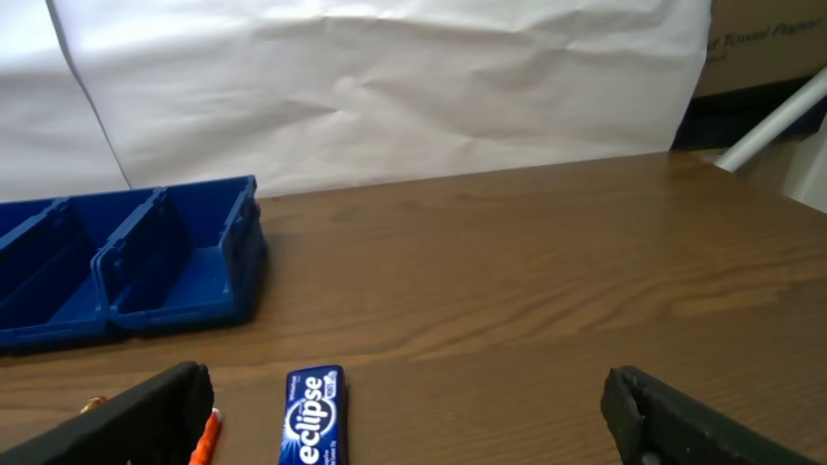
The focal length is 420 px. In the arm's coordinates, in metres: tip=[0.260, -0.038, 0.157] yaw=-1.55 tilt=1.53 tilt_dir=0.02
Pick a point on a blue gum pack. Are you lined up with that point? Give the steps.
Blue gum pack: at (310, 416)
Where the gripper would land if it went straight down: below the picture
Gap right in the picture ≈ -0.074 m
Gap up in the picture ≈ 0.097 m
Picture right, in the arm's axes = (cos(yaw), sin(yaw)) = (cos(-1.55), sin(-1.55)) = (0.021, -1.000)
Picture up, in the arm's axes = (-sin(yaw), cos(yaw)) = (1.000, 0.021)
Move = gap right × picture right + gap up × picture up = -0.074 × (0.021, -1.000) + 0.097 × (1.000, 0.021) = (0.095, 0.076) m
Target = tip + move = (0.260, -0.038) + (0.095, 0.076) = (0.355, 0.038) m
Length of the move = √(0.095² + 0.076²) = 0.122 m
Lined up (within 0.02 m)? 0.122 ≥ 0.02, so no
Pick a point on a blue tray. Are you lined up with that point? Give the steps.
Blue tray: at (246, 246)
Where the gripper would land if it went straight down: below the picture
Gap right in the picture ≈ -0.170 m
Gap up in the picture ≈ 0.268 m
Picture right, in the arm's axes = (cos(yaw), sin(yaw)) = (cos(-1.55), sin(-1.55)) = (0.021, -1.000)
Picture up, in the arm's axes = (-sin(yaw), cos(yaw)) = (1.000, 0.021)
Move = gap right × picture right + gap up × picture up = -0.170 × (0.021, -1.000) + 0.268 × (1.000, 0.021) = (0.264, 0.176) m
Target = tip + move = (0.260, -0.038) + (0.264, 0.176) = (0.524, 0.138) m
Length of the move = √(0.264² + 0.176²) = 0.317 m
Lined up (within 0.02 m)? 0.317 ≥ 0.02, so no
